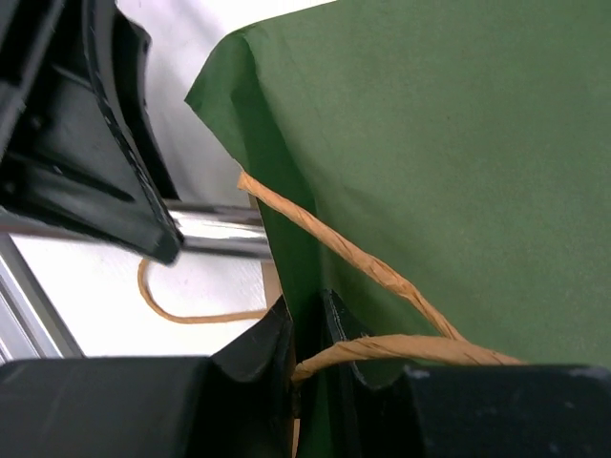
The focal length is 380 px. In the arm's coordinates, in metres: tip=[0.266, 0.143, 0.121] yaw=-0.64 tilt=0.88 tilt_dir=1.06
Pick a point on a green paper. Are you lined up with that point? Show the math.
Green paper: pixel (437, 129)
Spot straight below the gripper: (309, 280)
Error right in the picture ≈ 0.067 m
Error up in the picture ≈ 0.086 m
Picture right, in the arm's axes = (cos(yaw), sin(yaw)) = (cos(-0.64), sin(-0.64)) = (0.802, -0.597)
Picture up, in the arm's axes = (-sin(yaw), cos(yaw)) = (0.597, 0.802)
Move = error right · picture right + error up · picture up = 0.067 · (0.802, -0.597) + 0.086 · (0.597, 0.802) = (0.105, 0.029) m
Target = tip + move = (0.266, 0.143) + (0.105, 0.029) = (0.371, 0.172) m
Distance to move = √(0.105² + 0.029²) = 0.109 m
Lined up (within 0.02 m)? 0.109 ≥ 0.02, so no
